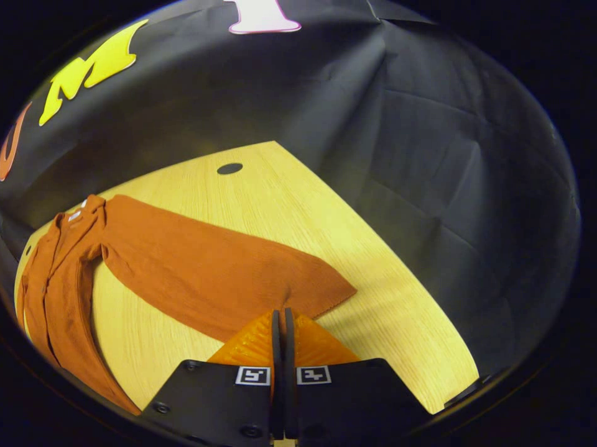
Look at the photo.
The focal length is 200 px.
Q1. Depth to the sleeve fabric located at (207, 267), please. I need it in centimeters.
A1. About 18.5cm

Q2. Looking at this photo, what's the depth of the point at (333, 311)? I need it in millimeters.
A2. About 143mm

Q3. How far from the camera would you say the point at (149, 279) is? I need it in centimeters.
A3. About 16.7cm

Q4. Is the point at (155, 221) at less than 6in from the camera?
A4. No

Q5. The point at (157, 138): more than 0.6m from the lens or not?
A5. No

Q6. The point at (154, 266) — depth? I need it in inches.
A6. About 7.2in

